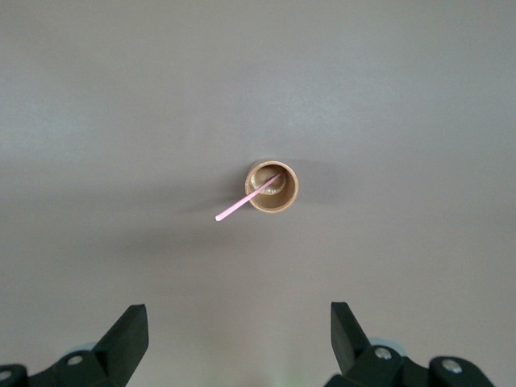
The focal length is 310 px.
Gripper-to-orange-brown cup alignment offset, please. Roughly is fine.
Right by 5 centimeters, up by 1 centimeter.
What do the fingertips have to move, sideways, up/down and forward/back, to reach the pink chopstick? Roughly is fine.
Right by 0 centimeters, up by 2 centimeters, forward by 32 centimeters.
